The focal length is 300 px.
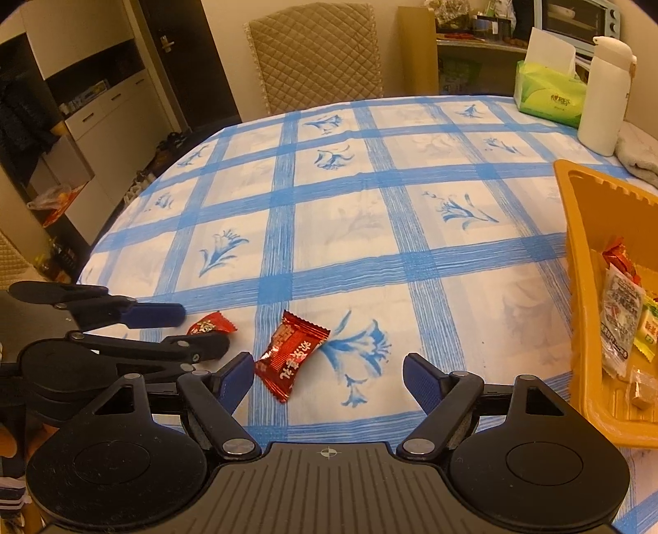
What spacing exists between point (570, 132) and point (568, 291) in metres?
0.35

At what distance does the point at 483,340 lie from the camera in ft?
0.59

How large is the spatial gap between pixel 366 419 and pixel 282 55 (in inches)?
43.05

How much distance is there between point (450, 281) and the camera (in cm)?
21.3

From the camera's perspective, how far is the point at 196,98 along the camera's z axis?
7.879 feet

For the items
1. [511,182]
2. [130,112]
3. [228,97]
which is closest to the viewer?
[511,182]

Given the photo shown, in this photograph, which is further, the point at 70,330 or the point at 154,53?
the point at 154,53

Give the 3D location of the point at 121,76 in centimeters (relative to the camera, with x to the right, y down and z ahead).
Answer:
(-180.3, -181.3, 175.2)

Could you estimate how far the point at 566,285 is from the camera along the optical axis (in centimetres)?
18.9

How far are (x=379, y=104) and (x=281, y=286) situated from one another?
0.38m

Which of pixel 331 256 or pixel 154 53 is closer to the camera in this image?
pixel 331 256

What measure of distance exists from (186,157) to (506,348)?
1.696 feet

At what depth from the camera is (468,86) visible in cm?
100.7

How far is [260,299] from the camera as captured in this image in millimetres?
234

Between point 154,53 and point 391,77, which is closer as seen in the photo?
point 391,77

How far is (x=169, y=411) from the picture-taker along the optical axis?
7.9cm

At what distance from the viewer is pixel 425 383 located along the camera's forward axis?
109 mm

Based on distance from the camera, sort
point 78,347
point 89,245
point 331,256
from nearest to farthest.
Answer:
point 78,347 < point 331,256 < point 89,245

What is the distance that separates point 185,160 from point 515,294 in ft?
1.62

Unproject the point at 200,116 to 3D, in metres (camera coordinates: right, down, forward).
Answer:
(-1.285, -1.684, 2.556)

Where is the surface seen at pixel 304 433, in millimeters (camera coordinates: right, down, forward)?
(-14, 89, 167)

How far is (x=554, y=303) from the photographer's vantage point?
183mm

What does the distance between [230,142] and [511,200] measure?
408mm
